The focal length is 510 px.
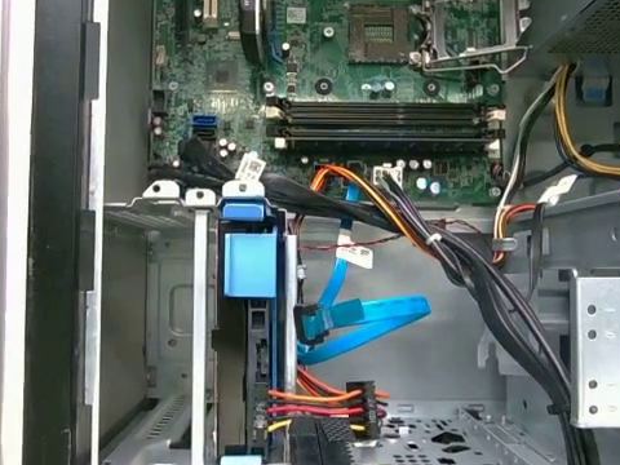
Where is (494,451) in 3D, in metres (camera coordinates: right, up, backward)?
(0.104, -0.124, -0.290)

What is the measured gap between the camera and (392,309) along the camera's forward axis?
0.25 m

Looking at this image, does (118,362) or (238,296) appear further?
(118,362)

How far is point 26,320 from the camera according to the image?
189 millimetres

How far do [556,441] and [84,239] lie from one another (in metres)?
0.27

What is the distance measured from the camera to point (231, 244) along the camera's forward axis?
210 mm

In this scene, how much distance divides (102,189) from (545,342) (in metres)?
0.22

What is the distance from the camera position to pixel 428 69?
35.9 centimetres

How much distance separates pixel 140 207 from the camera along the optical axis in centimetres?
22.1

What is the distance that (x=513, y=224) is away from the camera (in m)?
0.33

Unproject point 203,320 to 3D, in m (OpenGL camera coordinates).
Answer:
(-0.045, -0.037, -0.212)

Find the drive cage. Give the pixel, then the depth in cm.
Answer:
[151,354], 35.5 cm

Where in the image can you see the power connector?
(361,402)

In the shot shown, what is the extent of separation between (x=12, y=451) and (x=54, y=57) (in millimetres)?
300

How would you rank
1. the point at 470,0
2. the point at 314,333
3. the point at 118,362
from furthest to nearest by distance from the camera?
the point at 470,0 > the point at 118,362 > the point at 314,333

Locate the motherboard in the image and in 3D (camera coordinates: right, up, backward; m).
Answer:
(377, 44), at (0.047, 0.131, -0.363)

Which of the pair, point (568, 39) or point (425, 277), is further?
point (425, 277)

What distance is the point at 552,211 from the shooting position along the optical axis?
0.29 meters

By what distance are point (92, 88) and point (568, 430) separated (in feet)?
0.83

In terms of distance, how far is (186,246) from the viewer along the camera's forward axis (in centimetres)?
36.2
